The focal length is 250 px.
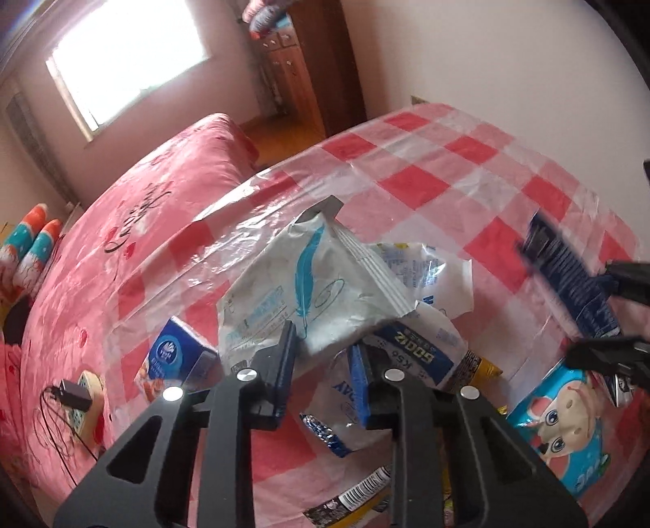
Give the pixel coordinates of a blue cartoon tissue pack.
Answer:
(561,427)

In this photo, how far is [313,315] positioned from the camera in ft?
0.383

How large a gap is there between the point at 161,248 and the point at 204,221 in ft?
0.234

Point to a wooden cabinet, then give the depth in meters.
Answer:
(309,61), 1.004 meters

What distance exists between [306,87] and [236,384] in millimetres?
1569

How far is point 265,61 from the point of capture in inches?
62.26

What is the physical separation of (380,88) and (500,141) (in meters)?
1.143

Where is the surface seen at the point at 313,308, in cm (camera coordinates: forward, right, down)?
(11.8, -0.4, 2.0)

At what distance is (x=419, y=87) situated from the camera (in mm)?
821

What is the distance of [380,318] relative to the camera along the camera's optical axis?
0.333 ft

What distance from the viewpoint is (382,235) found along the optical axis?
20.2 cm

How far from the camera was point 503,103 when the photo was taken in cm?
50.3

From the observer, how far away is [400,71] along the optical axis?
2.759ft

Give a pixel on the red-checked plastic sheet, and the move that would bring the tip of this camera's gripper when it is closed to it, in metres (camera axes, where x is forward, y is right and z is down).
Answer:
(427, 163), offset (0.112, 0.118, -0.148)

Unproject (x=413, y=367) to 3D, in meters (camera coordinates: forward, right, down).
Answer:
(0.107, 0.044, 0.049)

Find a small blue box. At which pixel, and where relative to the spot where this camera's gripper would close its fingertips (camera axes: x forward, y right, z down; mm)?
(175, 358), offset (24, -109, 34)

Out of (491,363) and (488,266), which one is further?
(488,266)

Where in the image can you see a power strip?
(95, 401)

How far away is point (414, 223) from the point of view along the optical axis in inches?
7.87

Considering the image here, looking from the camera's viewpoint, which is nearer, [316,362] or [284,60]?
[316,362]

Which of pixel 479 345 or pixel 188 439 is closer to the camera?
pixel 188 439

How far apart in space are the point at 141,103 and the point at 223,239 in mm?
2393
